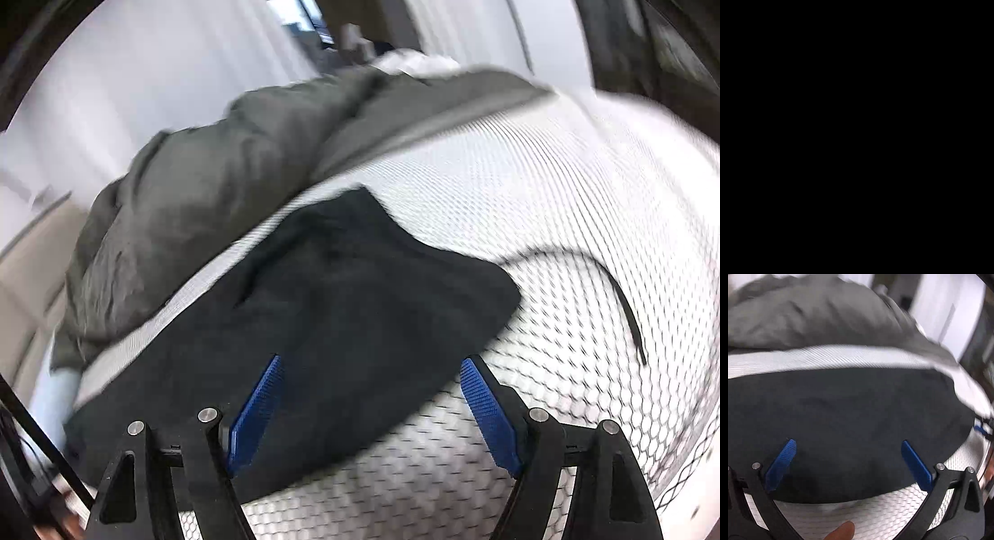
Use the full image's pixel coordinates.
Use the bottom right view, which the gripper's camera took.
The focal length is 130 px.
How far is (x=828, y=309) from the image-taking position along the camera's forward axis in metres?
0.328

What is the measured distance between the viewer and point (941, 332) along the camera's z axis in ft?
5.845

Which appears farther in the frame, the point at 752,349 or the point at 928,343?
the point at 928,343

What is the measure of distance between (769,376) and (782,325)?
23.9cm

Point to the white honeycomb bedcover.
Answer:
[872,515]

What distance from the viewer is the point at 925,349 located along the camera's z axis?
0.597 metres

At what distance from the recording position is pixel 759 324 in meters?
0.274

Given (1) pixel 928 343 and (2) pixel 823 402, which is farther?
(1) pixel 928 343

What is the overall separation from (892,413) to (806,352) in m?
0.352

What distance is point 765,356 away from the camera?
1.040ft

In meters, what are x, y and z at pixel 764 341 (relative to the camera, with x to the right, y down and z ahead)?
(-0.337, -0.236, 0.308)

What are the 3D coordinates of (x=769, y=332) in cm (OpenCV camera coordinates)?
(-31.9, -26.8, 30.3)

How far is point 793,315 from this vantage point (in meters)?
0.315

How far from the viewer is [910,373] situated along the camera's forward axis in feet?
1.290

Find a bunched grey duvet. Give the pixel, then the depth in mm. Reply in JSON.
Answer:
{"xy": [802, 315], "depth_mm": 319}

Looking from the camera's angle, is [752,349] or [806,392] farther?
[752,349]

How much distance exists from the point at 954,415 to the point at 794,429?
400 mm

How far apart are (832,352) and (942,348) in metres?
0.792

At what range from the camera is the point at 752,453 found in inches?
5.05
